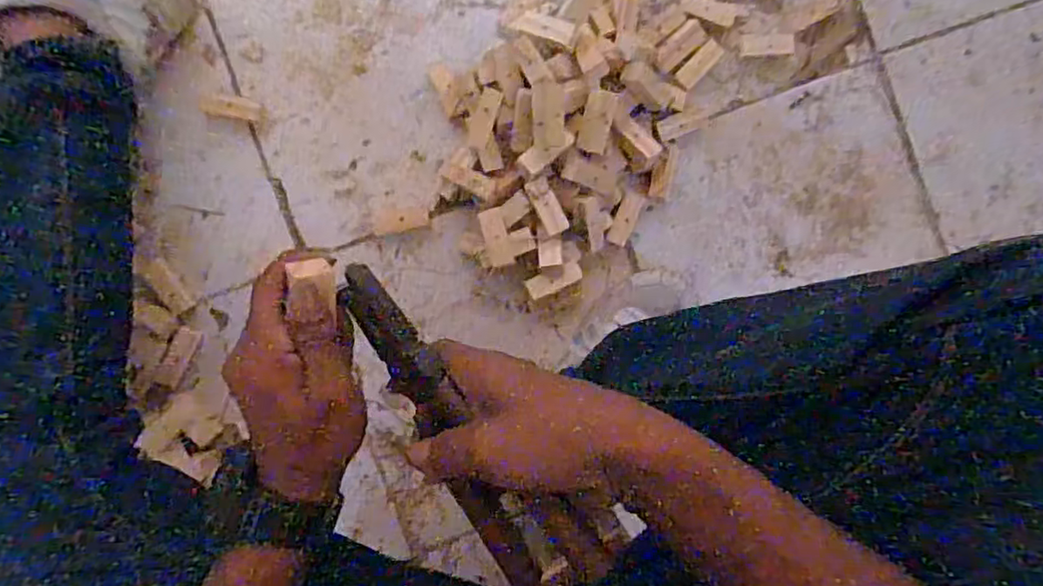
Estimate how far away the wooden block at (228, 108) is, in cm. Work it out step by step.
Edge pixels: (201, 101), (262, 113)
Physical span ~ 5.8 cm
Span in pixels = sqrt((262 - 201)**2 + (113 - 101)**2) = 62 px
Focal length ~ 640 px
Distance from the camera = focal length * physical span / span in pixels = 640 * 5.8 / 62 = 59.9 cm
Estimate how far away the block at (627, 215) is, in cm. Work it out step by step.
Edge pixels: (638, 192), (613, 244)
Physical span ~ 5.6 cm
Span in pixels = sqrt((638 - 613)**2 + (244 - 192)**2) = 58 px
Distance from the camera = focal length * physical span / span in pixels = 640 * 5.6 / 58 = 61.8 cm
